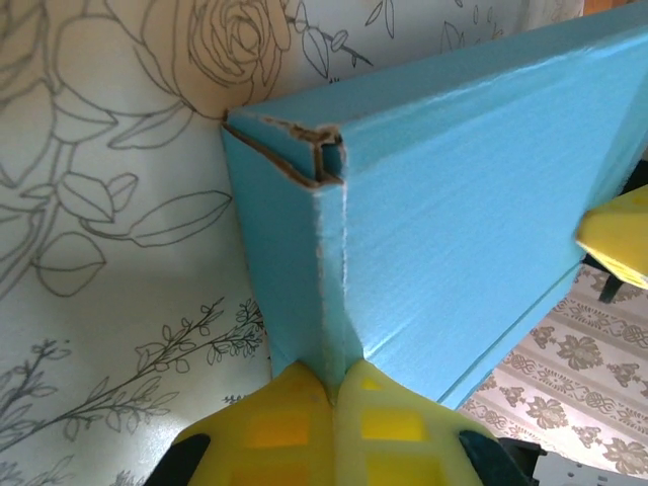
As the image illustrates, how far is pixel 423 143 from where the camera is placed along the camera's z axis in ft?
0.23

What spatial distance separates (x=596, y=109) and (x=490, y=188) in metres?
0.06

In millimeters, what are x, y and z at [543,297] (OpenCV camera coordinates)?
(108, 27, 196)

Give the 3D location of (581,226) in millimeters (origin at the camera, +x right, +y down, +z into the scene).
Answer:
(117, -8, 179)

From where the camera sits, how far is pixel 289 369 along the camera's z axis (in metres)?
0.09

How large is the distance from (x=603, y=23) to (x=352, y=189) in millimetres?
120

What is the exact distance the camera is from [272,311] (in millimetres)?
91

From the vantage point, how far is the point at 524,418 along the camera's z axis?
2.546 feet

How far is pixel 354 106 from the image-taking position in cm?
6.5

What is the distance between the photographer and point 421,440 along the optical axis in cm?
6.1

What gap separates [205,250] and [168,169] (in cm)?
1.9

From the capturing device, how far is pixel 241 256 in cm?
8.5

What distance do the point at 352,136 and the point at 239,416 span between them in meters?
0.05

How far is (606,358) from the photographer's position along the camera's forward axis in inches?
26.57

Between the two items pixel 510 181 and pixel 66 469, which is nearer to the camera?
pixel 66 469

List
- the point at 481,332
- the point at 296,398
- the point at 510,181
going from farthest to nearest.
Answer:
the point at 481,332 → the point at 510,181 → the point at 296,398

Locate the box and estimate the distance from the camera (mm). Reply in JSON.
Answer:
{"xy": [456, 201], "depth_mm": 89}

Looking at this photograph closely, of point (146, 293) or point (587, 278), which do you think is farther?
point (587, 278)
